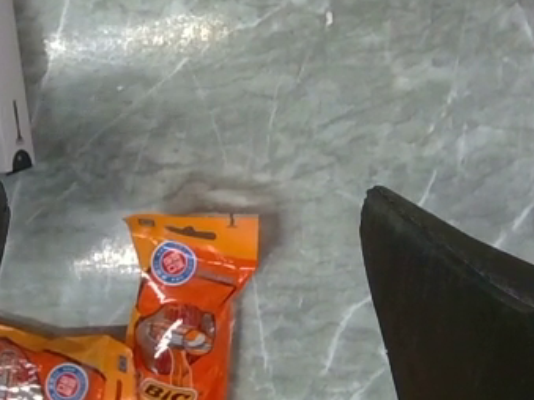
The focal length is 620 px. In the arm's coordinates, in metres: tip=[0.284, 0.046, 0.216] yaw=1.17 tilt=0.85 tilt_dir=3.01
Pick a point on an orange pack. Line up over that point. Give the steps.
Orange pack: at (65, 389)
Where the gripper would land: (301, 132)
Offset right in the picture: about -0.135 m
Offset up in the picture: about -0.157 m
Picture right, in the arm's axes = (cos(yaw), sin(yaw)) = (cos(1.17), sin(1.17)) = (0.390, 0.921)
Picture up, in the arm's axes = (-sin(yaw), cos(yaw)) = (-0.921, 0.390)
Move = offset right * picture right + offset up * picture up = -0.135 * (0.390, 0.921) + (-0.157) * (-0.921, 0.390) = (0.092, -0.186) m
Target = tip + move = (0.284, 0.046) + (0.092, -0.186) = (0.376, -0.140) m
Length of the move = sqrt(0.092^2 + (-0.186)^2) = 0.208 m
Lined up already (within 0.02 m)? 0.208 >= 0.02, so no
